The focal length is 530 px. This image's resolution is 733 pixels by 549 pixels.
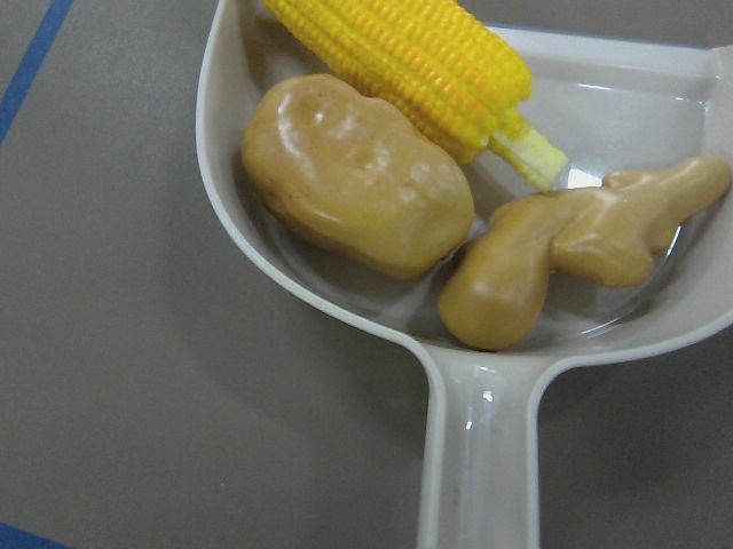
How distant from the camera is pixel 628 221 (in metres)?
0.203

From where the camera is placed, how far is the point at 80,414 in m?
0.218

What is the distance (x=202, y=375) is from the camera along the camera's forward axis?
221mm

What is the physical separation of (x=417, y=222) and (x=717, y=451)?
156mm

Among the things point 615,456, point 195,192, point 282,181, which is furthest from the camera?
point 195,192

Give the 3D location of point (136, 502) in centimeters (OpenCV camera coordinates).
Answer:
(-9.1, 8.9, 21.1)

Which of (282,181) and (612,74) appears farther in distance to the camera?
(612,74)

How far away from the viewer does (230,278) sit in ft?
0.755

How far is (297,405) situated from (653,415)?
146 millimetres

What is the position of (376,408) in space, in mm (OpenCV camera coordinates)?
(4, 54, 218)

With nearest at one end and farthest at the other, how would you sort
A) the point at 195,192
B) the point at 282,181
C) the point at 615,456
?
the point at 282,181 → the point at 615,456 → the point at 195,192

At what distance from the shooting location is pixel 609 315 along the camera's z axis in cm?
22.5

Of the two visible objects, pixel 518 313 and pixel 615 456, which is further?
pixel 615 456

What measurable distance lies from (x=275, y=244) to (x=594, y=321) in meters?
0.139

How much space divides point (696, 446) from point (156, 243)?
0.242m

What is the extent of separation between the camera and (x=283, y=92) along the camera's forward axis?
0.192 m

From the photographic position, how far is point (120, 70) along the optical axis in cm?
25.1

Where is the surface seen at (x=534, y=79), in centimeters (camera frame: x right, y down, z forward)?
(7.8, -9.3, 25.0)

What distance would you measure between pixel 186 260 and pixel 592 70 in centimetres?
20.6

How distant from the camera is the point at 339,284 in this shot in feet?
0.751

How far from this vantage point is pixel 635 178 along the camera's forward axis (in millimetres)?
219

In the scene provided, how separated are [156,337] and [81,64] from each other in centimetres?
13.8

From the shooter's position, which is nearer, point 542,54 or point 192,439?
point 192,439
